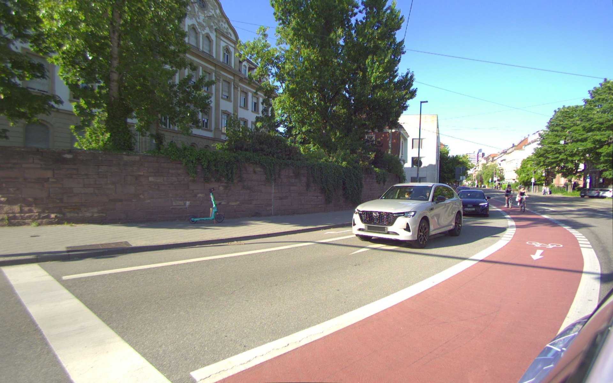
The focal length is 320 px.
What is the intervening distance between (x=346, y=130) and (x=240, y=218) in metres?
14.3

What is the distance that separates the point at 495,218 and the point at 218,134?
32113 millimetres

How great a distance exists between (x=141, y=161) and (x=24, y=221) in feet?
12.2

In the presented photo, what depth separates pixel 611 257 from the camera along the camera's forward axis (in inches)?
273

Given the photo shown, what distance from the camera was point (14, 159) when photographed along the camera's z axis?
31.4 feet

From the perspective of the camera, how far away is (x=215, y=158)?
40.5ft

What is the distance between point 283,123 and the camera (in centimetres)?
2952

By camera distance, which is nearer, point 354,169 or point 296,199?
point 296,199

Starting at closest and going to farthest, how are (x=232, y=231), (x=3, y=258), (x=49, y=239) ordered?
(x=3, y=258) → (x=49, y=239) → (x=232, y=231)

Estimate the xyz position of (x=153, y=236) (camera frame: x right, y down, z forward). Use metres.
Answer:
(-4.10, 1.28, 8.70)

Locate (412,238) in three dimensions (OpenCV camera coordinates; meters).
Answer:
(2.74, 1.20, 7.85)

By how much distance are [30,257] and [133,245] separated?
186 cm

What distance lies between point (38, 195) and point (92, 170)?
1611 mm

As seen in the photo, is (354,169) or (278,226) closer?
(278,226)

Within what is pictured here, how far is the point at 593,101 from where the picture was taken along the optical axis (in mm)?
43953

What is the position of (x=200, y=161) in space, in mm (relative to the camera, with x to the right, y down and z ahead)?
(-3857, -940, 12017)

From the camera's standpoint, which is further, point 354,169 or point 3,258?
point 354,169

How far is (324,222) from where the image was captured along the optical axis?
41.0ft

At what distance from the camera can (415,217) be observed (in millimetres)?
7844

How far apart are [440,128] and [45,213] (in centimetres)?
7107

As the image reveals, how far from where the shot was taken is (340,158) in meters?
17.6

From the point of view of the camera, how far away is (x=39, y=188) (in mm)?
9861

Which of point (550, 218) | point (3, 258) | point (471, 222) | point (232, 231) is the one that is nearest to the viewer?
point (3, 258)
